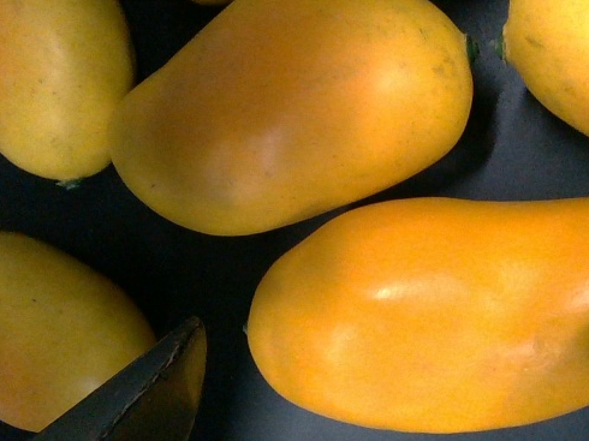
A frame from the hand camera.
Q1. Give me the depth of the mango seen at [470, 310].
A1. Approximately 10.5 cm.

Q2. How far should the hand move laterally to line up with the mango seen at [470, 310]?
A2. Should be 1.6 cm right.

